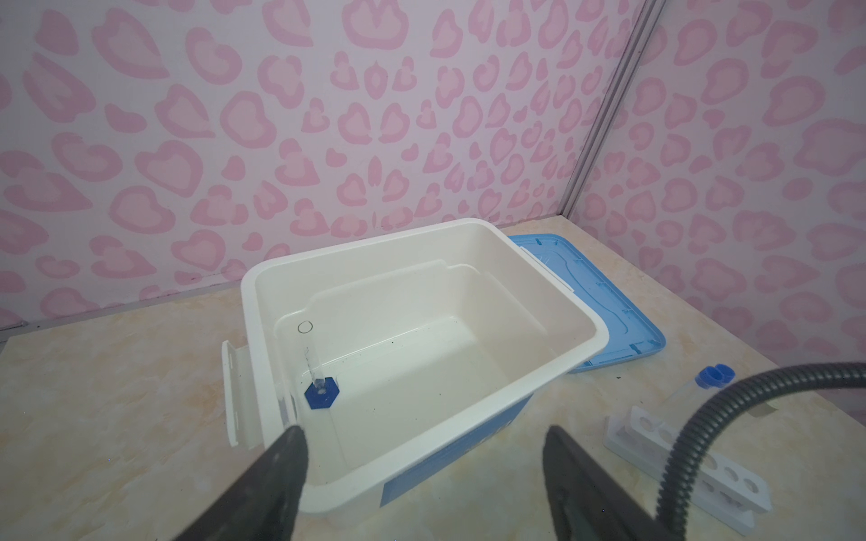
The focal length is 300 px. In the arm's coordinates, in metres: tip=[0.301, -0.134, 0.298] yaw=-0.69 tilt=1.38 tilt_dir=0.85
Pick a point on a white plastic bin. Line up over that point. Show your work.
White plastic bin: at (449, 323)
Where the gripper would land: below the picture
Error right in the picture ≈ 0.088 m
Error up in the picture ≈ 0.311 m
Picture right, in the arm's axes = (cos(yaw), sin(yaw)) = (cos(-0.69), sin(-0.69)) = (0.771, -0.637)
Picture up, in the arm's axes = (-sin(yaw), cos(yaw)) = (0.637, 0.771)
Move = error right * picture right + error up * picture up = 0.088 * (0.771, -0.637) + 0.311 * (0.637, 0.771) = (0.266, 0.184) m
Goal = tip + move = (0.301, -0.134) + (0.266, 0.184) = (0.567, 0.050) m
Length of the move = sqrt(0.266^2 + 0.184^2) = 0.323 m
Lined up already (within 0.02 m)? 0.323 >= 0.02, so no
